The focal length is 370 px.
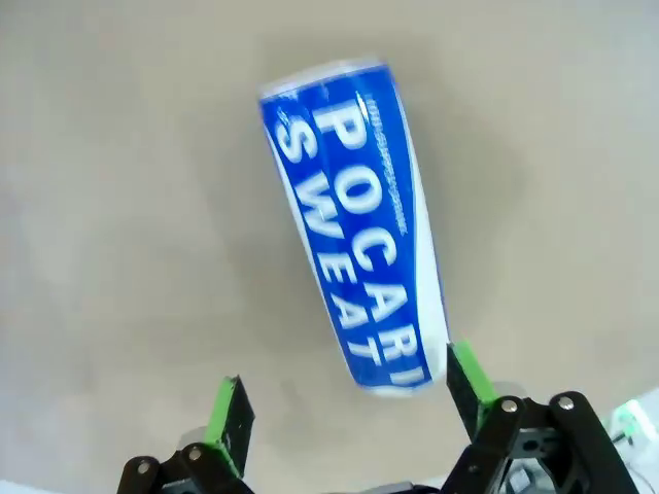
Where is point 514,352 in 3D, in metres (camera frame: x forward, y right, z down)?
(0.221, 0.122, 0.066)

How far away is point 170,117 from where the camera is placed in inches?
6.30

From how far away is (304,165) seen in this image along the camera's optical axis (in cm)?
12.6

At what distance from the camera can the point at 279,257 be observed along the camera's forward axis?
0.620 feet

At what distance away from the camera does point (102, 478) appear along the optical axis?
271 millimetres

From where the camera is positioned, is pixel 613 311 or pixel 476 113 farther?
pixel 613 311

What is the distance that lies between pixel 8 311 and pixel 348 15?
11.49 inches

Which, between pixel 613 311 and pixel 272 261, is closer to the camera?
pixel 272 261

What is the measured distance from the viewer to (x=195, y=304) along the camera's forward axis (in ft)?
0.650

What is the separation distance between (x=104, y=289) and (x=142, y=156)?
8.5cm

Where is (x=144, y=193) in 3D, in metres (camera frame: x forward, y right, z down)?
(0.174, -0.095, -0.030)

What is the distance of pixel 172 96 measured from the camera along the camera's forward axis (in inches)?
6.14

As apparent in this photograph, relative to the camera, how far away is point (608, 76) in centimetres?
15.4

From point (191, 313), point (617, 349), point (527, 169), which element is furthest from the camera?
point (617, 349)

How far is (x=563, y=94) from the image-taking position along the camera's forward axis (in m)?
0.160

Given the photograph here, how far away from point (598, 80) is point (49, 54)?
30.4 cm

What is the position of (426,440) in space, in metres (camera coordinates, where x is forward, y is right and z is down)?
(0.249, 0.072, 0.140)

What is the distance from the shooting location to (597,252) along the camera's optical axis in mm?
196

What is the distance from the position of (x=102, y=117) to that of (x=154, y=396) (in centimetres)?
18.2

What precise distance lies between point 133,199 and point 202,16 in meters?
0.098

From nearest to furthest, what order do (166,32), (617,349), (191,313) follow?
1. (166,32)
2. (191,313)
3. (617,349)

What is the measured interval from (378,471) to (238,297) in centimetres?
18.5
